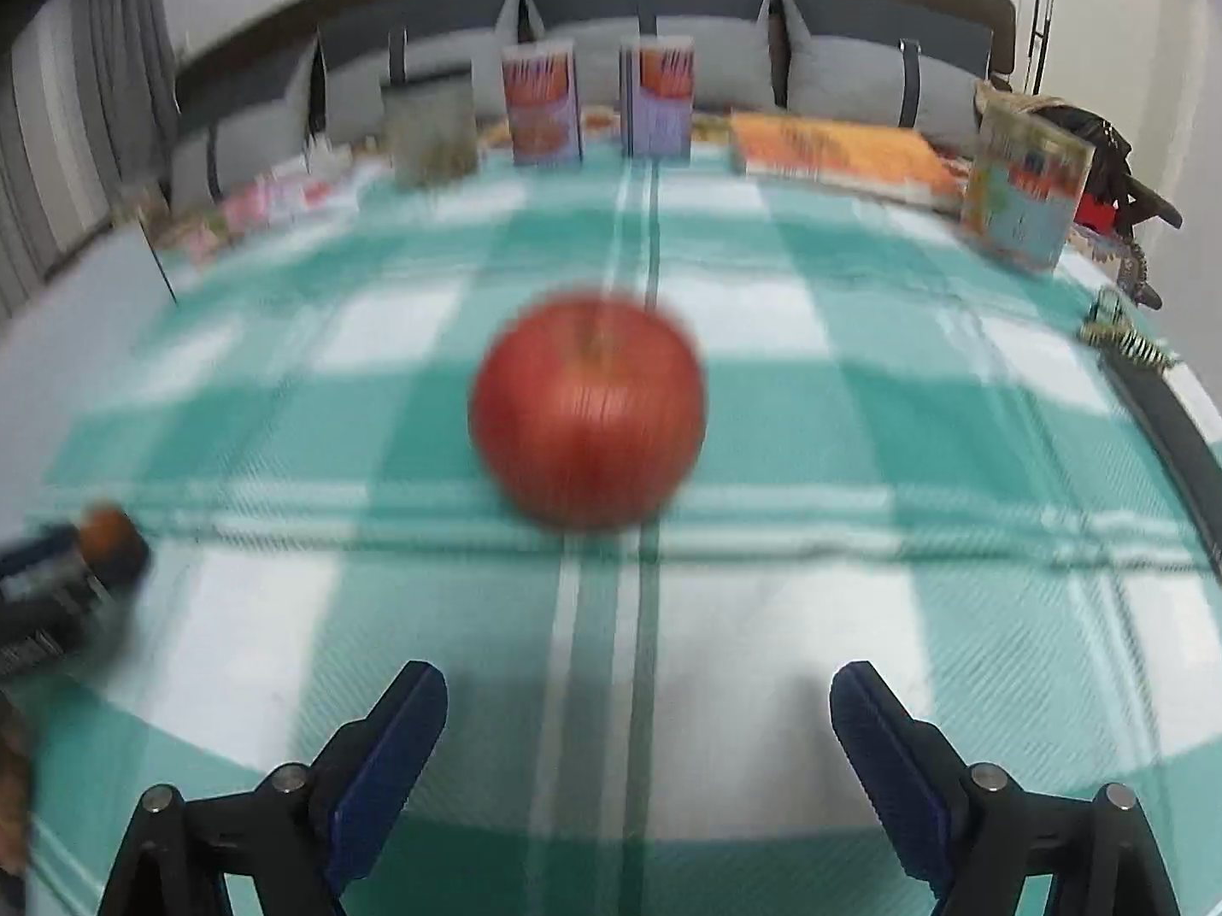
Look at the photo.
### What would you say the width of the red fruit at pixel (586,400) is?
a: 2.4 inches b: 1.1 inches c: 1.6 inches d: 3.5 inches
a

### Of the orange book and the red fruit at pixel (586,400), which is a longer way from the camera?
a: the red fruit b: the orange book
b

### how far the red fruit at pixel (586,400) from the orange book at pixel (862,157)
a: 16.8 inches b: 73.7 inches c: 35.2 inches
a

